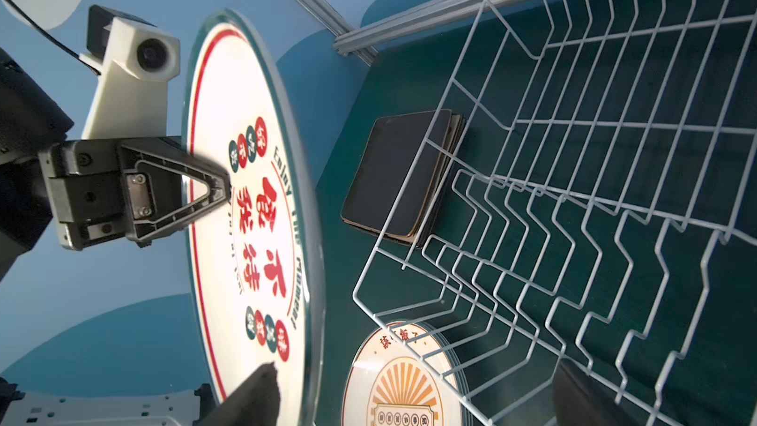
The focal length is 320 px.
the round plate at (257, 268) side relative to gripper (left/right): left
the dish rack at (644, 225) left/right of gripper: right
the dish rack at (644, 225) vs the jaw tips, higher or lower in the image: higher
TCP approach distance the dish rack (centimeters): 19.5
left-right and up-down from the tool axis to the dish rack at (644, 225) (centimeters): right by 22.2, down by 6.2
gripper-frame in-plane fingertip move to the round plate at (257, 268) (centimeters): left by 8.8, down by 2.6
